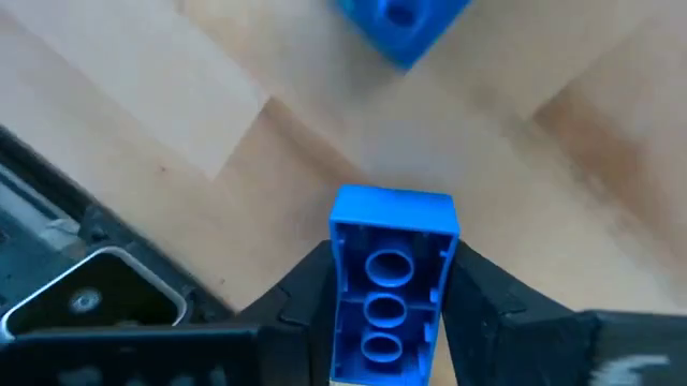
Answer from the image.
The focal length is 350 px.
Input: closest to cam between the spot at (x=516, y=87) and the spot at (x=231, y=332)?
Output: the spot at (x=231, y=332)
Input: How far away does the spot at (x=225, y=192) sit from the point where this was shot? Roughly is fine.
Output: about 12 cm
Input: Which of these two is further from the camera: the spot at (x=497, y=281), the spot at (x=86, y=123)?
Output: the spot at (x=86, y=123)
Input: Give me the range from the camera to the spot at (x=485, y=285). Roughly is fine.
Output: about 7 cm
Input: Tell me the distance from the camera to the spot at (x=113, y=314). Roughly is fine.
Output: about 13 cm
